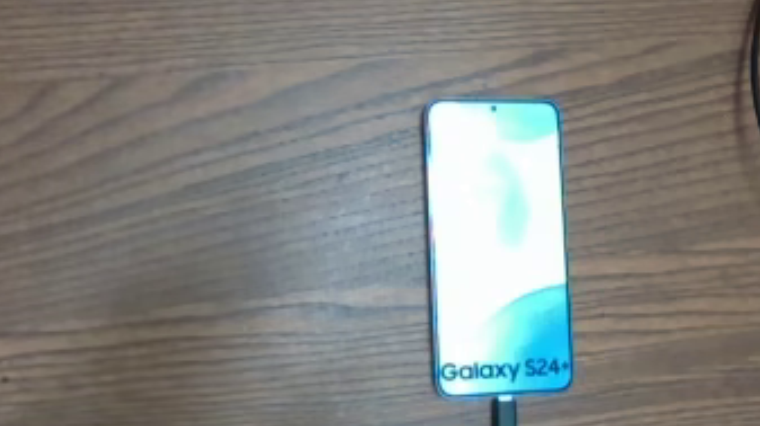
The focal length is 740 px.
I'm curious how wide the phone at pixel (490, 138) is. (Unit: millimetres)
75
